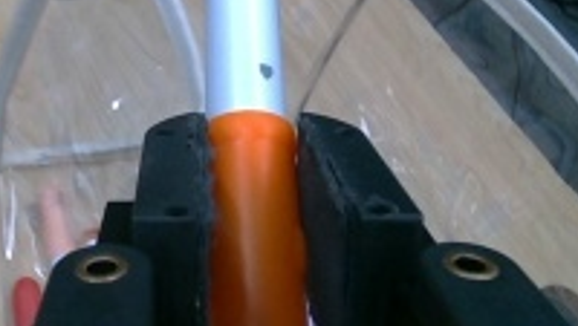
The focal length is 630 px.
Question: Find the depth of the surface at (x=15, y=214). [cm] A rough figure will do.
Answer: 34 centimeters

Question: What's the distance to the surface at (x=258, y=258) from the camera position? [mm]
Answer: 94 millimeters

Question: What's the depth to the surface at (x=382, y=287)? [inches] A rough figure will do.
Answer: 3 inches

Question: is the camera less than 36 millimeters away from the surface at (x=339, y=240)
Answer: No

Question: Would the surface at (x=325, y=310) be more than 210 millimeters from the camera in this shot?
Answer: No

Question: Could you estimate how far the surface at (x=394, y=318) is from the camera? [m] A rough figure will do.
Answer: 0.08 meters

